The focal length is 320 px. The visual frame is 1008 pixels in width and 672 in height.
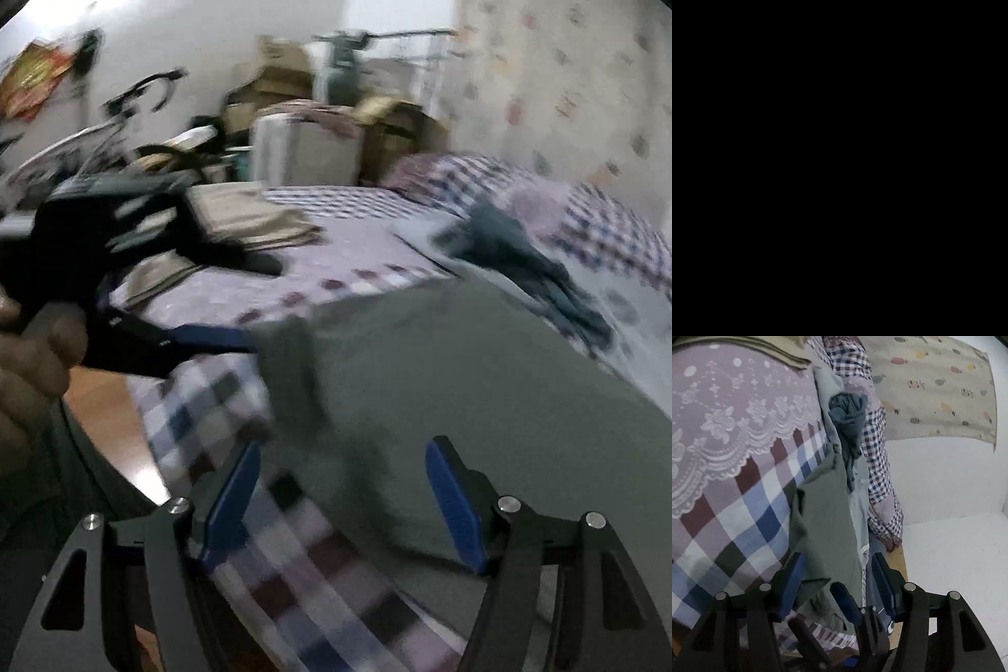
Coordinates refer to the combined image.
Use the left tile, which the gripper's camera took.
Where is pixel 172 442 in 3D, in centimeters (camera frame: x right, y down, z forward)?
(-12.6, 7.9, 21.0)

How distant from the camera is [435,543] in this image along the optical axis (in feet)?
0.416

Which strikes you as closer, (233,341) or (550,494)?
(550,494)

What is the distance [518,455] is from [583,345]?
266 mm

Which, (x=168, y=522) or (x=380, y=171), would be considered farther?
(x=380, y=171)

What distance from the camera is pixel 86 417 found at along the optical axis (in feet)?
2.221

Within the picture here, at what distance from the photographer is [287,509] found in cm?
16.2

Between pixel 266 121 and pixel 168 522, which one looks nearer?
pixel 168 522

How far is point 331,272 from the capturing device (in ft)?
1.147

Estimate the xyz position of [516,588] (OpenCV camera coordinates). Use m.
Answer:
(0.035, 0.048, 0.039)

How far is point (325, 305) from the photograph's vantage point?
0.269 meters

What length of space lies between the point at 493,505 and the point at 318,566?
11.4 cm

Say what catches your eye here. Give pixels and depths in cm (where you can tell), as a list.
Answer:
- dark blue garment (520, 248): 38.8 cm
- bicycle (107, 129)

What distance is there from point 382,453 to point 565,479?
0.120 metres

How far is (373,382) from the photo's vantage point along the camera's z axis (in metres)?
0.209

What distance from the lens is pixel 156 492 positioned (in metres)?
0.564

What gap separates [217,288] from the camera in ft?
1.047

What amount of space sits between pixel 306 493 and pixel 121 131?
1.837 m
